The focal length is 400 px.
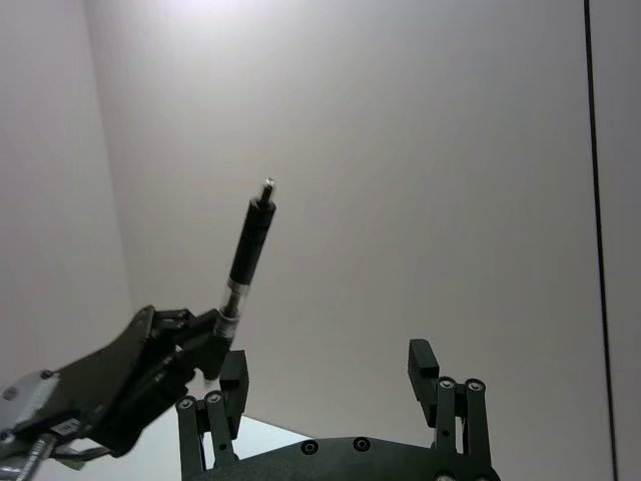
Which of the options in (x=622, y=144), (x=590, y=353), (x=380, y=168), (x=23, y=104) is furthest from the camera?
(x=23, y=104)

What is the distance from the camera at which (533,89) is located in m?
0.42

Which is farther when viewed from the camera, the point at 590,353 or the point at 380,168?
the point at 380,168

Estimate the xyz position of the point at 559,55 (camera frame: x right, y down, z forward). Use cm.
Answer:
(24.6, -18.9, 39.8)

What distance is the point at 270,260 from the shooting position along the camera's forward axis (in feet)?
2.22

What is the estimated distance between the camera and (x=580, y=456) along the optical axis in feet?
1.44

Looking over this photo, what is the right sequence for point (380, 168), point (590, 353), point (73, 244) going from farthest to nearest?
point (73, 244) > point (380, 168) > point (590, 353)

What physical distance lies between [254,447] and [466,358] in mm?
401

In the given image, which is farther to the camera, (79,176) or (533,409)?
(79,176)

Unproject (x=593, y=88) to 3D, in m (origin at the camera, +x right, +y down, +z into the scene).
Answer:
(0.273, -0.151, 0.386)

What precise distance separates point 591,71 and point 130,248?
2.951ft

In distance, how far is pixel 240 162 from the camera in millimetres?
679

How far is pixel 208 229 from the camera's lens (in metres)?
0.75

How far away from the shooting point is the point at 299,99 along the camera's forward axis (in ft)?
1.94

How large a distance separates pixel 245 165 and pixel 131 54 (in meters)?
0.38

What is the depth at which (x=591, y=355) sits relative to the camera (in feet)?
1.38

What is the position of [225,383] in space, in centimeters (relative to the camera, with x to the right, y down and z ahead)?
(-3.5, 5.4, 15.0)

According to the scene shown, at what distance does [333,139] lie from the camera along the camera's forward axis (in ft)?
1.88

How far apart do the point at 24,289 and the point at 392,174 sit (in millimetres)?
629

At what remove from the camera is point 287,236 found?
2.129 ft

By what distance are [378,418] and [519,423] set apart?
0.657 feet

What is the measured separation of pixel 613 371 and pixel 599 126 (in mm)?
253

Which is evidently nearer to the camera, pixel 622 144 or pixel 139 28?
pixel 622 144
